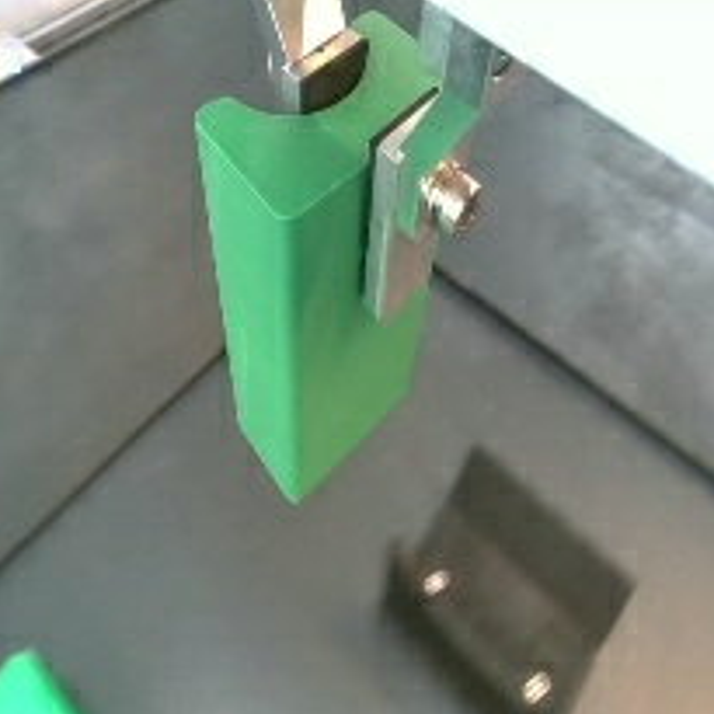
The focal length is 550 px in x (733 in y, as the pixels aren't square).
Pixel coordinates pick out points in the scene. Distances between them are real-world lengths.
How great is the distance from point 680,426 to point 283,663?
0.327 m

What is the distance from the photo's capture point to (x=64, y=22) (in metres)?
0.802

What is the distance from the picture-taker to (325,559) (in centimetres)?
38.8

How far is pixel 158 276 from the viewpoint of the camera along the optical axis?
435 mm

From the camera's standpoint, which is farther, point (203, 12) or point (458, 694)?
point (203, 12)

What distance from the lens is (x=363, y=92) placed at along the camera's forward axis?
14.6 centimetres

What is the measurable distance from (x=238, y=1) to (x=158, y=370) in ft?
0.832

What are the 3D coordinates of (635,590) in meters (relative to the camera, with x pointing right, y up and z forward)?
(0.192, -0.121, 0.386)

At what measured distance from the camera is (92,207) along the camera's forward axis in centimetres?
40.4

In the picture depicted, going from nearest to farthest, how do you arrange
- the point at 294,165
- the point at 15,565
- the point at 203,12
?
the point at 294,165, the point at 15,565, the point at 203,12

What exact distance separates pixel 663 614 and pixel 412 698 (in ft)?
0.580

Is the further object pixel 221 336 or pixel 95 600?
pixel 221 336

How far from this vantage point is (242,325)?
16.6cm

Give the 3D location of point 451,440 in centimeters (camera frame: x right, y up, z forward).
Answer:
(7.4, -5.0, 44.0)

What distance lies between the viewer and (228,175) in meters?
0.129

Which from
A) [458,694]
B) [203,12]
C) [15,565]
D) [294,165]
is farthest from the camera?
[203,12]

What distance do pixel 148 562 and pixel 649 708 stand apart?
337mm

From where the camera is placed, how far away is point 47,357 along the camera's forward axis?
38.5cm

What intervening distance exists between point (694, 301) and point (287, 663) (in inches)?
14.26

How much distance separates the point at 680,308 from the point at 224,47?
0.405 meters

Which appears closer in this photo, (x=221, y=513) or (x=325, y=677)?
(x=325, y=677)

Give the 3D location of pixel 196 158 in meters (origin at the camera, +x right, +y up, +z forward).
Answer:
(-0.135, 0.126, 0.452)

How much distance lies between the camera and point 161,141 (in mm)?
435
